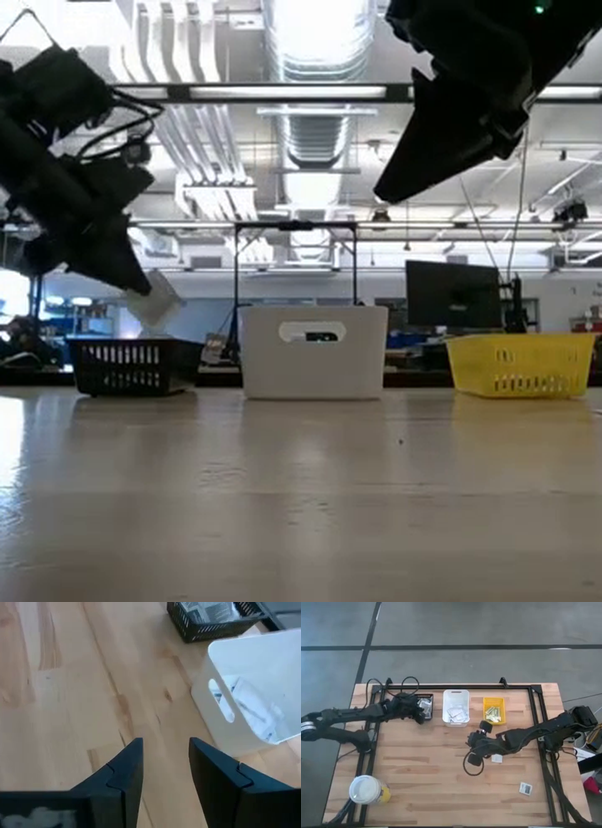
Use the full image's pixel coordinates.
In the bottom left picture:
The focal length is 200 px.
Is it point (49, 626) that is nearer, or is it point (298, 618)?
point (49, 626)

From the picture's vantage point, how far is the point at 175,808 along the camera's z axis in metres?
0.231

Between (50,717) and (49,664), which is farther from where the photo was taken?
(49,664)

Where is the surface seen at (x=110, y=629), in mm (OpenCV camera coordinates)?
(-66, -139, 335)

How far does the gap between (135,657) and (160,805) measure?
0.213 metres

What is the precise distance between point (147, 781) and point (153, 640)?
0.744 ft

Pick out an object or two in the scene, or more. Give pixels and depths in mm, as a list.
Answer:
- white bin (278, 696): 333 mm

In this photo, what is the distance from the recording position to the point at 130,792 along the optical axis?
0.225 ft

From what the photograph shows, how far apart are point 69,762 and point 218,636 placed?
316mm

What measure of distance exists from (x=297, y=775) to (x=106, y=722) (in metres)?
0.271

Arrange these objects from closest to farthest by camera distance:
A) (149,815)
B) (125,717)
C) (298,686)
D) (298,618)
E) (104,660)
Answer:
(149,815), (125,717), (104,660), (298,686), (298,618)

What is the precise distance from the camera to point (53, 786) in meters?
0.218

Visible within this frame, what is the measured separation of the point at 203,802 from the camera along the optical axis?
0.290 feet

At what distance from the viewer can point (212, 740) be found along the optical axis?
0.279 m

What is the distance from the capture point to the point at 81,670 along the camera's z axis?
0.289 metres

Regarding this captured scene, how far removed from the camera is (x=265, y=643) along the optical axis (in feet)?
0.948

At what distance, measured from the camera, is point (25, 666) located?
275 mm

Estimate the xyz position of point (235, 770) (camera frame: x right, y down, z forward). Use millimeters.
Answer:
(29, 19, 69)
